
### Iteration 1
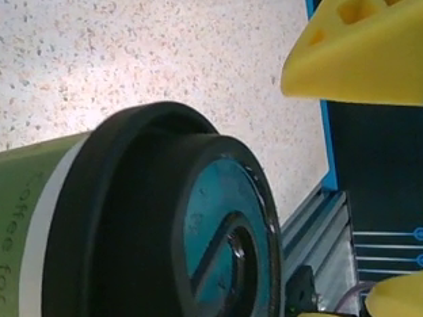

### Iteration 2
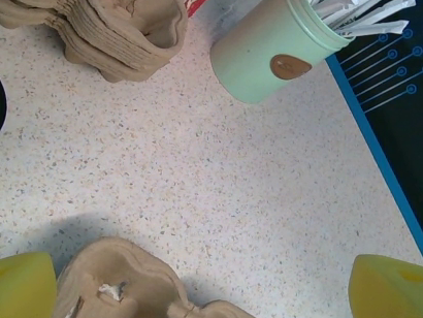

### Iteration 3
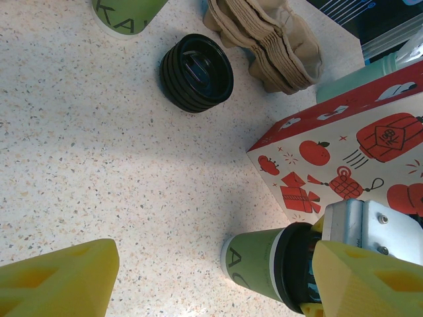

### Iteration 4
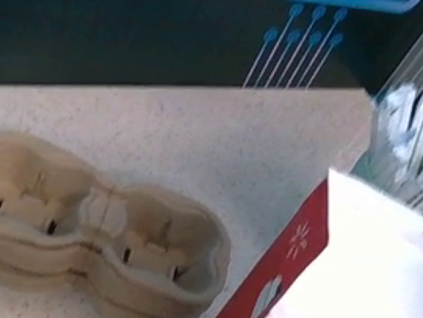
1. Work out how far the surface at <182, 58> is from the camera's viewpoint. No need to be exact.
0.74 m
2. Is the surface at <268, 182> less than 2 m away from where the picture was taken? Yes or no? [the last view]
Yes
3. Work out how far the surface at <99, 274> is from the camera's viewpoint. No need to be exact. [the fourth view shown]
0.45 m
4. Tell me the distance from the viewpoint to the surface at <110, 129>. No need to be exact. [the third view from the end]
0.39 m
